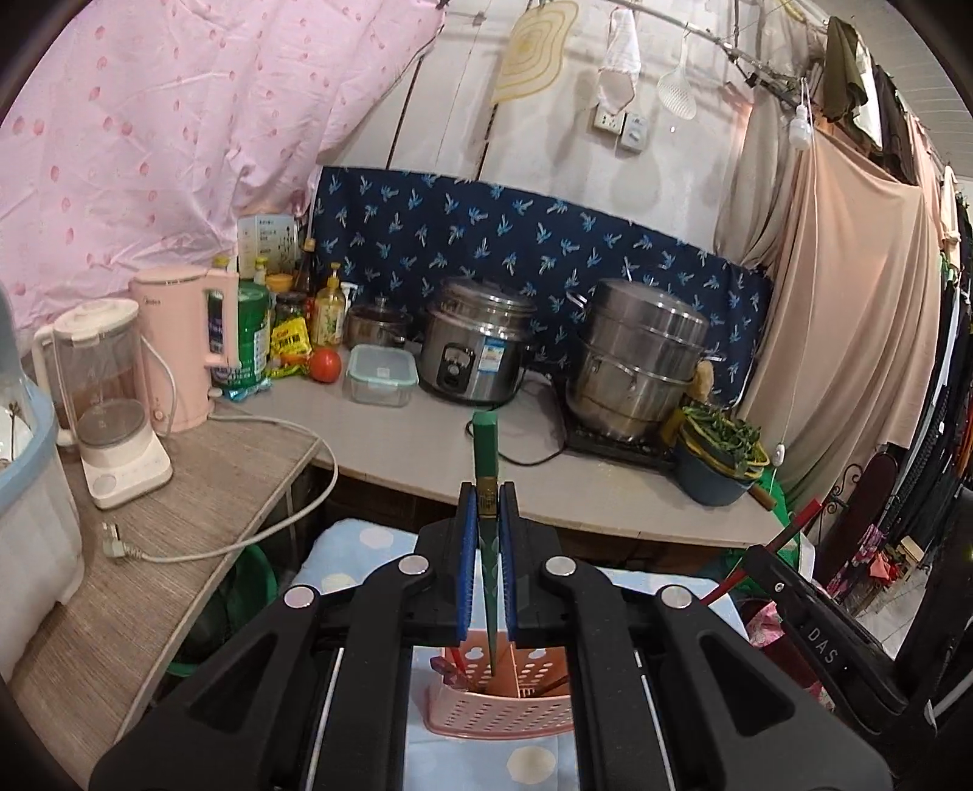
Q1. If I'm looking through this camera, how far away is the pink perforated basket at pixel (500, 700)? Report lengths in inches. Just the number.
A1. 8

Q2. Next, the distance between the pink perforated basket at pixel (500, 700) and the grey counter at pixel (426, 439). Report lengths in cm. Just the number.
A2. 53

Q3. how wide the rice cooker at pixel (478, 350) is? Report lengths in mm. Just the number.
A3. 232

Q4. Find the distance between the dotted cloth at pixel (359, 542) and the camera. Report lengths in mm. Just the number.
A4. 485

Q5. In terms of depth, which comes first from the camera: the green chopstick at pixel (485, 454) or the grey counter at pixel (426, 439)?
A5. green chopstick

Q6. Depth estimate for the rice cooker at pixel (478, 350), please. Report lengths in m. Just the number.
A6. 0.80

